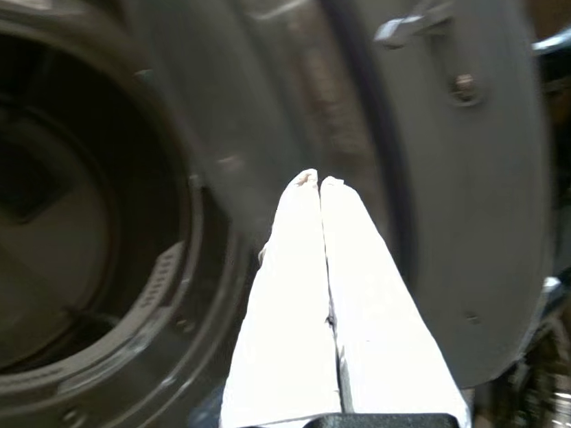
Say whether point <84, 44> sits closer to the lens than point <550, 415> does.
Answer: yes
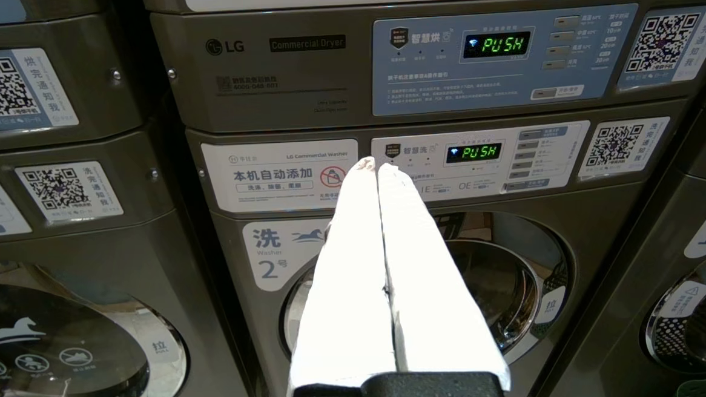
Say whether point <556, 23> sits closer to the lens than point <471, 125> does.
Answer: yes
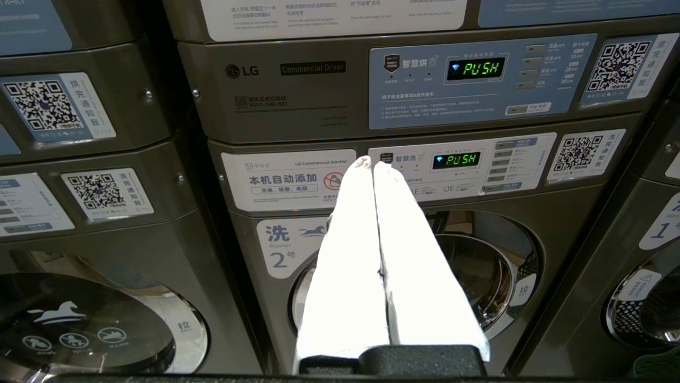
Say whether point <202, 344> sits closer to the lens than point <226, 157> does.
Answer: no
